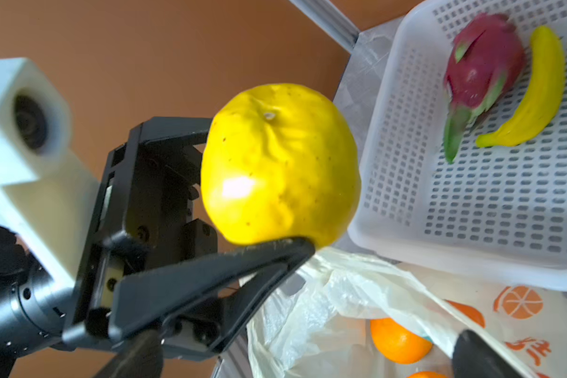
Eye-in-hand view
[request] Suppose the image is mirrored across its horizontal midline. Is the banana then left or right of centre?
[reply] Right.
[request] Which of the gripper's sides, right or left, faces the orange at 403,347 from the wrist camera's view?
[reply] Right.
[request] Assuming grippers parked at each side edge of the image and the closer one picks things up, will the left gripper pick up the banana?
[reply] No.
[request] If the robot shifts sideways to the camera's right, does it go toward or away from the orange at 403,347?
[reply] Toward.
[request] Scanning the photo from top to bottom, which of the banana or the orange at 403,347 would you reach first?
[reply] The banana.
